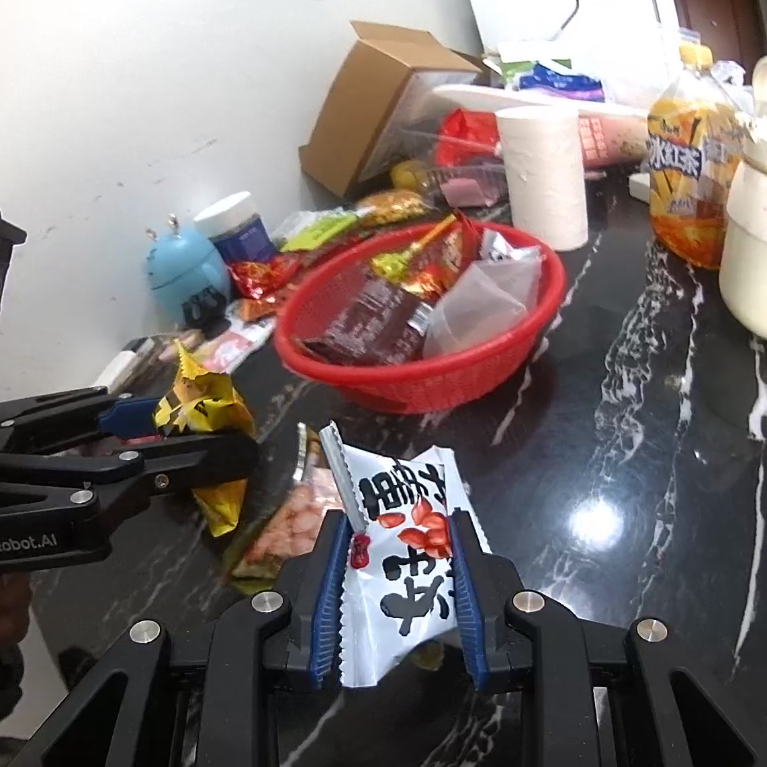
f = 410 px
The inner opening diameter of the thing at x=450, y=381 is 161 mm.
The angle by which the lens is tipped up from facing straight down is 50 degrees.
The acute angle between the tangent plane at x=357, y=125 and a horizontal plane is 89 degrees.
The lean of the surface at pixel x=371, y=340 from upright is 59 degrees.
